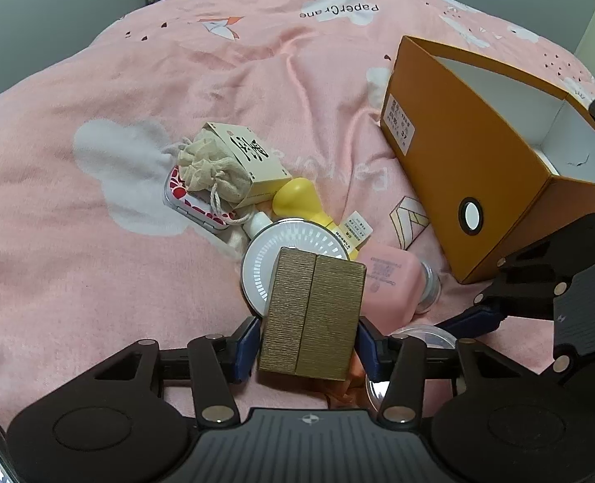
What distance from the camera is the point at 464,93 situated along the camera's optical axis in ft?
0.58

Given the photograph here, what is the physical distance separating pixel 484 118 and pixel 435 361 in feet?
0.53

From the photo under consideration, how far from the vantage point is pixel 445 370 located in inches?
3.57

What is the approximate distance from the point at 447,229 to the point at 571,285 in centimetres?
13.7

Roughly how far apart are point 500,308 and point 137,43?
391mm

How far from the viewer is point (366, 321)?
0.14 m

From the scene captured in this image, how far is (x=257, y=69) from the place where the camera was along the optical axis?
0.31m

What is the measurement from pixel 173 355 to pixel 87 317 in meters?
0.05

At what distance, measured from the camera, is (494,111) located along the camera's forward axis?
0.15 meters

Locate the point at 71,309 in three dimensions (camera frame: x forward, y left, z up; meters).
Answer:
(0.102, 0.095, -0.028)

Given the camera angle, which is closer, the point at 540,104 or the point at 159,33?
the point at 540,104

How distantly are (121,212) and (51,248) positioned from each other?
0.05m

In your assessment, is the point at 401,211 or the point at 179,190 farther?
the point at 401,211

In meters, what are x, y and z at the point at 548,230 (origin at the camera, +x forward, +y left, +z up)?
(0.160, -0.171, 0.009)

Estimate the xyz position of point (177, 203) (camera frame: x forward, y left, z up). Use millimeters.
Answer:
(201, 82, 26)

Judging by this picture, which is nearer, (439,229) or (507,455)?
(507,455)

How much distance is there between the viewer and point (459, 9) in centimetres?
79.8

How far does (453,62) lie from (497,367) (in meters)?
0.32

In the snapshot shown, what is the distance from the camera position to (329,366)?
13.1cm

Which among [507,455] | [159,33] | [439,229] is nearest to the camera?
[507,455]

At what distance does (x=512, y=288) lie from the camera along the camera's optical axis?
130 millimetres

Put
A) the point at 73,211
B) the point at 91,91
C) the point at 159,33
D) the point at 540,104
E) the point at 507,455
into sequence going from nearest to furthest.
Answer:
the point at 507,455 → the point at 73,211 → the point at 91,91 → the point at 540,104 → the point at 159,33

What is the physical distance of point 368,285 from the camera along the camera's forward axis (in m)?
0.18
